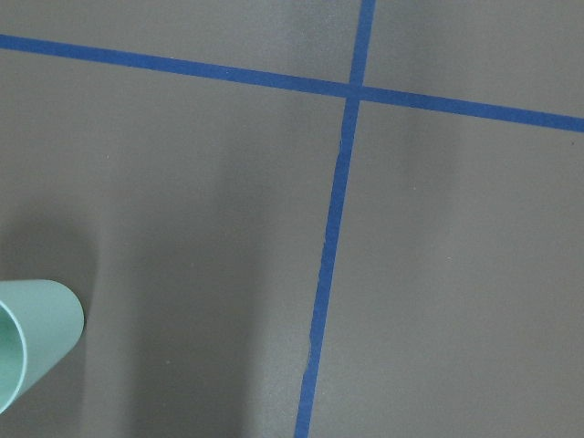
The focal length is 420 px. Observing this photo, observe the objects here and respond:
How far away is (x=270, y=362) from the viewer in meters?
0.308

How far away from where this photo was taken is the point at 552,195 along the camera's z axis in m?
0.305

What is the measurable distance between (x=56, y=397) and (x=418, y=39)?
1.218 ft

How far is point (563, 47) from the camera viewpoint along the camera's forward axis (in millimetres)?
303

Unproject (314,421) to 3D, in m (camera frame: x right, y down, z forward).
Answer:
(0.016, 0.149, 0.308)

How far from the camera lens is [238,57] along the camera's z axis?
0.305 meters

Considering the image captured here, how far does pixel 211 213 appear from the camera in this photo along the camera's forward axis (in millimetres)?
306

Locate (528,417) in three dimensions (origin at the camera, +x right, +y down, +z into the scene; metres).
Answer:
(0.173, 0.147, 0.307)

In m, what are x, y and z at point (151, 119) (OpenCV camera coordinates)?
(-0.102, -0.072, 0.306)

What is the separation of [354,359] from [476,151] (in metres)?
0.176

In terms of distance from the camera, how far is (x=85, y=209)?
0.306 metres

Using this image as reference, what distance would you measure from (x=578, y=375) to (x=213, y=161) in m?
0.309

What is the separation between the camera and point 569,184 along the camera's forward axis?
0.305 metres

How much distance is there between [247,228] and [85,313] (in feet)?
0.440

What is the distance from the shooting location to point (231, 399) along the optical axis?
30.8 centimetres

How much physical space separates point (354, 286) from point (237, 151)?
0.130 m

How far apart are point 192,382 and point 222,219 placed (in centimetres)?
12.2

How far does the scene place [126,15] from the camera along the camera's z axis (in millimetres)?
305
